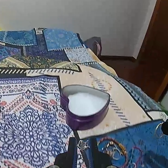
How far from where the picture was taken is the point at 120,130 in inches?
9.72

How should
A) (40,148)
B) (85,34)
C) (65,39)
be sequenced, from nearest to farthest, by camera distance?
(40,148) → (65,39) → (85,34)

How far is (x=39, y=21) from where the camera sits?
1.321m

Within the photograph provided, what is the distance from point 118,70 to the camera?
1.891 meters

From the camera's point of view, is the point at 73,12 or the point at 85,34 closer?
the point at 73,12

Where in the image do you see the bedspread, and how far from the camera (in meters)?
(18,118), 0.233 meters

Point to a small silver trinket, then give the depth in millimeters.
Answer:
(82, 144), 214 millimeters

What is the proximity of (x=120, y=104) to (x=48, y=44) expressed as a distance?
0.558 metres

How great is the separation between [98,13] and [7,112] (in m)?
1.628

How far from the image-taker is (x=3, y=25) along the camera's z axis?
1156 millimetres

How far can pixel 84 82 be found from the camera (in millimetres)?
372

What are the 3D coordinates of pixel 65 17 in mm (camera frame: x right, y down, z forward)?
(-201, -731, 1421)

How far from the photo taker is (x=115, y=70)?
6.188 ft

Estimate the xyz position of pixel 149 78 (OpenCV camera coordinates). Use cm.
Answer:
(97.0, -10.8, 197.4)

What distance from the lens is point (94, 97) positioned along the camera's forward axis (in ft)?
0.973

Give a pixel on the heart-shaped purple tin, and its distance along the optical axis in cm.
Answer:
[85, 107], 26.9 cm

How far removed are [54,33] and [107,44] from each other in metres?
1.259

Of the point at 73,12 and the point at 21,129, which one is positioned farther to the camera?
the point at 73,12

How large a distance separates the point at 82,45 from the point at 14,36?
0.395m

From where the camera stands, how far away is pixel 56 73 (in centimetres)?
36.9
